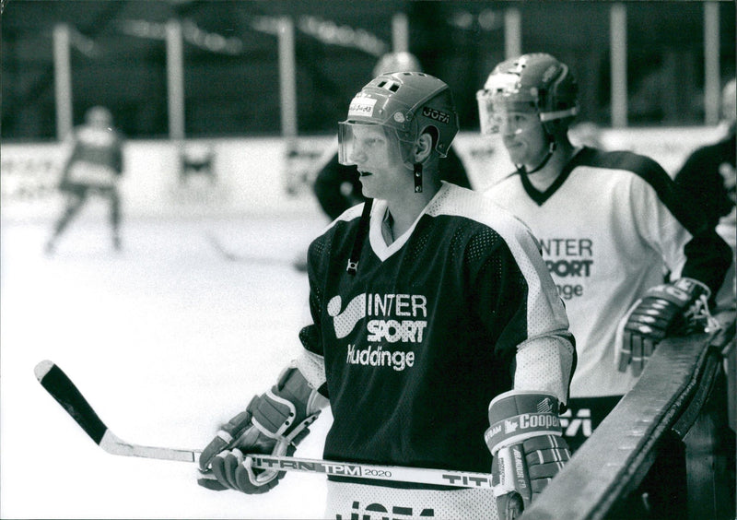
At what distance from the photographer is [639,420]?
3.20m

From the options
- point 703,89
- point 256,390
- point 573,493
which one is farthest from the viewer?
point 703,89

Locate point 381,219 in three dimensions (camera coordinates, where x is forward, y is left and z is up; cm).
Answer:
(395, -2, 7)

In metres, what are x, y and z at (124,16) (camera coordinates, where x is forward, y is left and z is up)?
(30.64, 3.18, 3.18)

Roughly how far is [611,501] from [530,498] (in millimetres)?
928

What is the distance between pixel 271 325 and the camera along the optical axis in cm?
1344

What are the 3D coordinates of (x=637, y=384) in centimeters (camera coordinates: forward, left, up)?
(394, -45, -21)

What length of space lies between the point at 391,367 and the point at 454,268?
22 centimetres

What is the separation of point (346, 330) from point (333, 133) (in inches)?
991

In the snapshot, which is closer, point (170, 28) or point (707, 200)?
point (707, 200)

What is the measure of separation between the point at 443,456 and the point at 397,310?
0.82 feet

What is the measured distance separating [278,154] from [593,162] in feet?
75.6

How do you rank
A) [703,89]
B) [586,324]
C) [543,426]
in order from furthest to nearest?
[703,89] → [586,324] → [543,426]

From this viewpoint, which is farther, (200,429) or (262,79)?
(262,79)

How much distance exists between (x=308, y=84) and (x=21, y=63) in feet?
11.9

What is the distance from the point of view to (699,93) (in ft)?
92.3

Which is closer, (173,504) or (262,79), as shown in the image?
(173,504)

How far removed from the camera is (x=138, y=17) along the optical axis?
3047 centimetres

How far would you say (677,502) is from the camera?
338cm

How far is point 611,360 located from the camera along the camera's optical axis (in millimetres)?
6000

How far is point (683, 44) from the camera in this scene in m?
28.6

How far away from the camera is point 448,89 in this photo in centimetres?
407

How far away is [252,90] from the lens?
3014 cm
